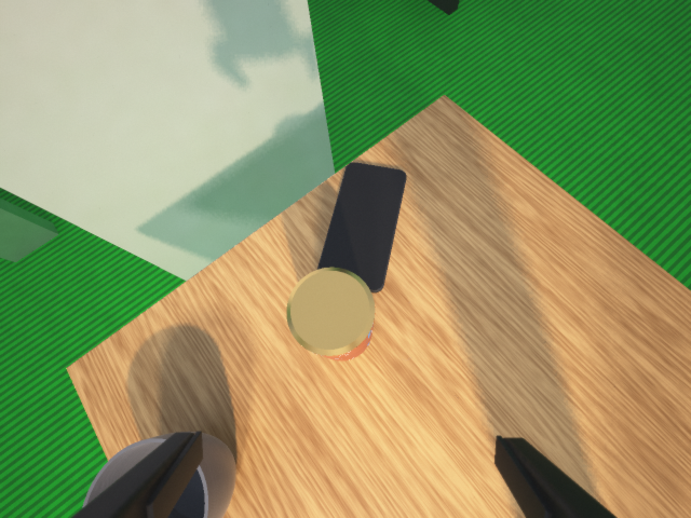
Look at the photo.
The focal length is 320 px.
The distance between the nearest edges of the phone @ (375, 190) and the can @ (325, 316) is 14 mm.
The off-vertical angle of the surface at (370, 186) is 90 degrees.
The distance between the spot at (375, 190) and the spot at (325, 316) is 211 mm.
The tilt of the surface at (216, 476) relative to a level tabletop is 88 degrees.
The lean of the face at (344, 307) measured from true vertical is 90 degrees.
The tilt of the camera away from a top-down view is 20 degrees.
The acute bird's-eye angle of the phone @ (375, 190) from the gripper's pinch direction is 77 degrees.
